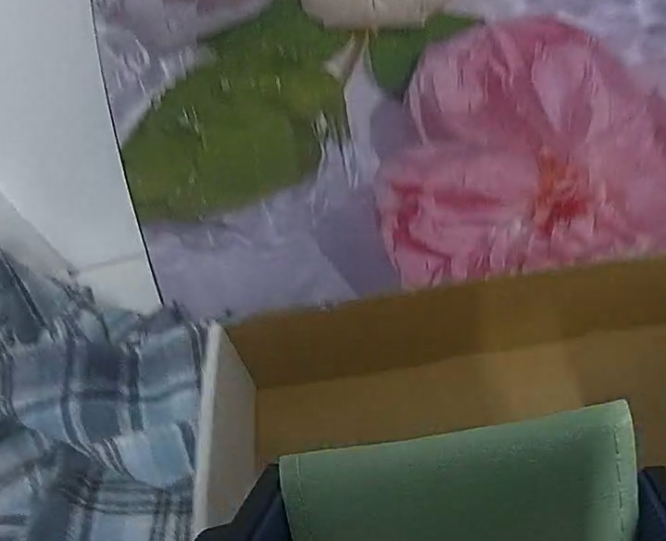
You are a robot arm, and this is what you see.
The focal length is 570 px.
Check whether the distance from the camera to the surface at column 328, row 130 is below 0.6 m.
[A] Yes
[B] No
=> A
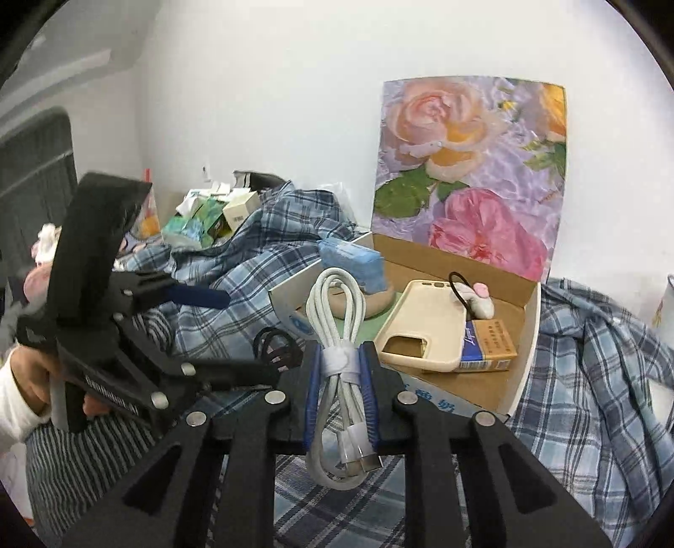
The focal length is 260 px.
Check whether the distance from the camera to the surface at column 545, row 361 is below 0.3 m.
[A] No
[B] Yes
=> B
